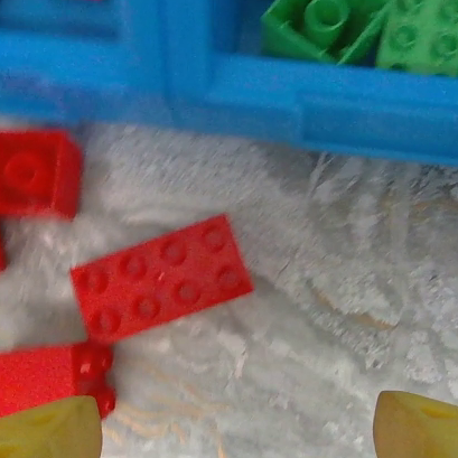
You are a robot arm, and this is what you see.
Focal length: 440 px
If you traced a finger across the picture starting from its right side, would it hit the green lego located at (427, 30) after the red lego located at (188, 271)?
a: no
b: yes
a

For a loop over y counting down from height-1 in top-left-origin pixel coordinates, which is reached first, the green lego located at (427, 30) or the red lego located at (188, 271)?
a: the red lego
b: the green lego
a

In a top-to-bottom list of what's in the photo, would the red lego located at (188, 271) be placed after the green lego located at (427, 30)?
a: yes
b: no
a

